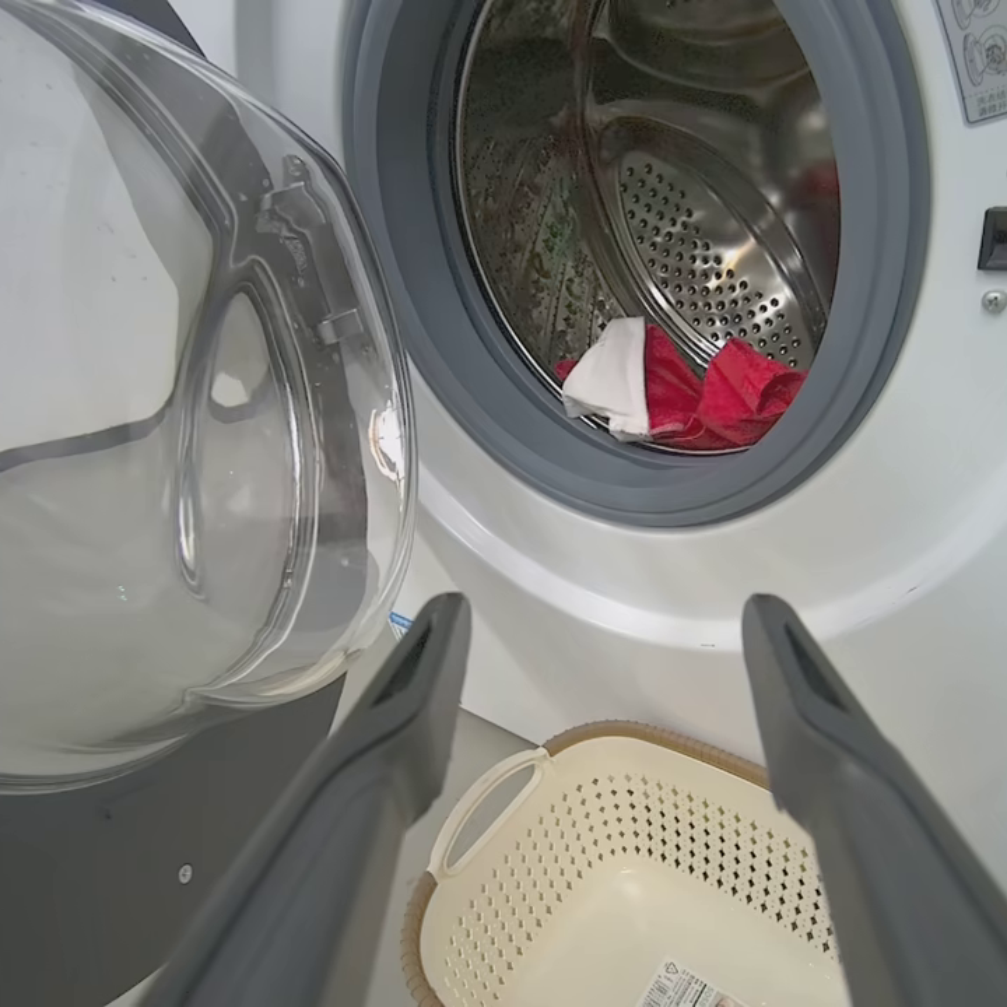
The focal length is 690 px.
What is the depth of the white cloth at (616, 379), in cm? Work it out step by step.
True size ≈ 6.2 cm
Endpoints: (563, 381), (646, 378)
Apparent size = √((646 - 563)² + (381 - 378)²) = 83 px
Depth = focal length · true size / apparent size = 690 · 6.2 / 83 = 51.5 cm
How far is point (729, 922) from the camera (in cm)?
53.0
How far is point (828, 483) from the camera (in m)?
0.349
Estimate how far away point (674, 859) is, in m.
0.561
